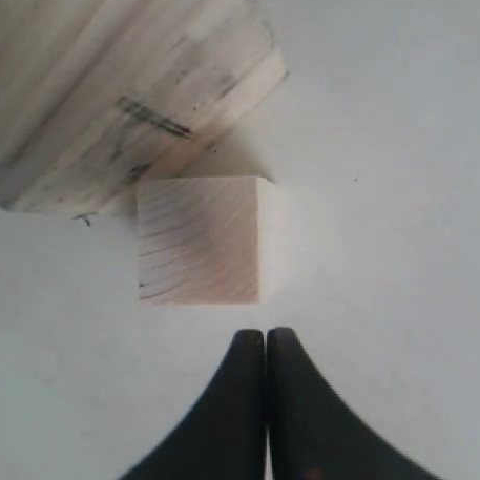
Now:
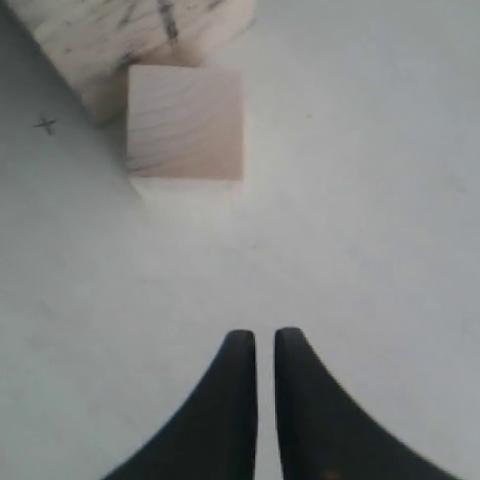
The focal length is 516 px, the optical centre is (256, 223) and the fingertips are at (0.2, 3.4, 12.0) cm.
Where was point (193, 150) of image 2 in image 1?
[204, 272]
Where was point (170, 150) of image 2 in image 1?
[180, 274]
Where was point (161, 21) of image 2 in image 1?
[162, 132]
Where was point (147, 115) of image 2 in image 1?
[155, 236]
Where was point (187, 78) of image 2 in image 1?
[194, 190]
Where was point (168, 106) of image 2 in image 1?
[176, 225]
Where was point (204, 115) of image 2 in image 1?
[213, 230]
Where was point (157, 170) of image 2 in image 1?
[168, 296]
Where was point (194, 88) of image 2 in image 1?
[202, 202]
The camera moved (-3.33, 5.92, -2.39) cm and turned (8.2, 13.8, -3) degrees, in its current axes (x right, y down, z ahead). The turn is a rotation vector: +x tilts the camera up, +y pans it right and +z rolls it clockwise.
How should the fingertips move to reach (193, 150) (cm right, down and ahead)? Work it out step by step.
Same point in image 1: (204, 272)
Lens distortion: small
Without the rotation = (204, 272) rotated by (-8.2, -13.8, 3) degrees = (65, 347)
Parallax in y = 347 - 150 = 197 px
Pixels from centre = 347 - 223 = 124 px
Depth = (focal length * move down - pixels from centre * move ahead) / parallax = (516 * 5.92 - 124 * (-2.39)) / 197 = (3054.72 - (-296.36)) / 197 = 3351.08 / 197 = 17.0 cm
Right of the camera = (x - centre x) * depth / focal length = (193 - 256) * 17.0 / 516 = -2.1 cm
Down from the camera = (y - centre y) * depth / focal length = (150 - 223) * 17.0 / 516 = -2.4 cm
Offset = (right, down, depth) - fingertips = (-2.1, -2.4, 17.0) - (0.2, 3.4, 12.0) = (-2.3, -5.8, 5.0) cm
Would the fingertips close on that exact spot? no
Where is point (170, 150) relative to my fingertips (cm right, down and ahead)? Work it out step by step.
Same point in image 1: (180, 274)
Lens distortion: small
Without the rotation = (180, 274) rotated by (-8.2, -13.8, 3) degrees = (37, 349)
Parallax in y = 349 - 150 = 199 px
Pixels from centre = 349 - 223 = 126 px
Depth = (focal length * move down - pixels from centre * move ahead) / parallax = (516 * 5.92 - 126 * (-2.39)) / 199 = (3054.72 - (-301.14)) / 199 = 3355.86 / 199 = 16.9 cm
Right of the camera = (x - centre x) * depth / focal length = (170 - 256) * 16.9 / 516 = -2.8 cm
Down from the camera = (y - centre y) * depth / focal length = (150 - 223) * 16.9 / 516 = -2.4 cm
Offset = (right, down, depth) - fingertips = (-2.8, -2.4, 16.9) - (0.2, 3.4, 12.0) = (-3.0, -5.8, 4.9) cm
Would the fingertips close on that exact spot? no
